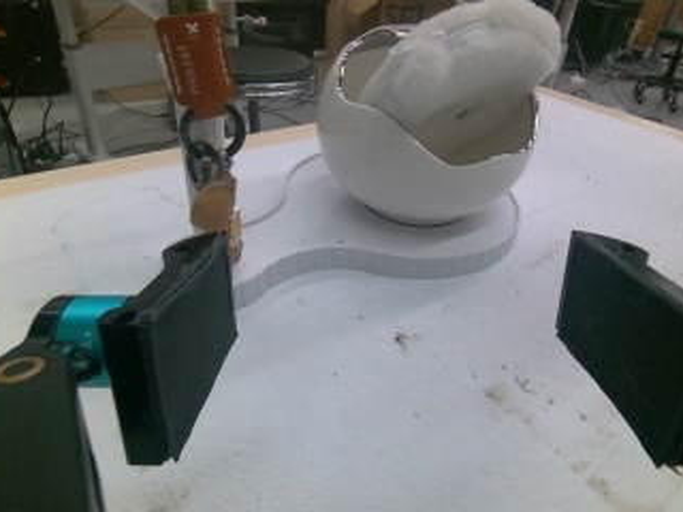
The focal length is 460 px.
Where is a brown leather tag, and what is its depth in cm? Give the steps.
Position in the image: (191, 41)
Endpoints: (168, 70), (227, 59)
Span in the image = √((227 − 168)² + (70 − 59)²) = 60 px
True span ≈ 2.4 cm
Distance from the camera = focal length × true span / span in the image = 460 × 2.4 / 60 = 18.4 cm
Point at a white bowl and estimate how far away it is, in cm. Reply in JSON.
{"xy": [421, 190], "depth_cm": 25.5}
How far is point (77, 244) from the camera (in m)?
0.27
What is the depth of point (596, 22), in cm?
352.2
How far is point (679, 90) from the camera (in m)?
3.16
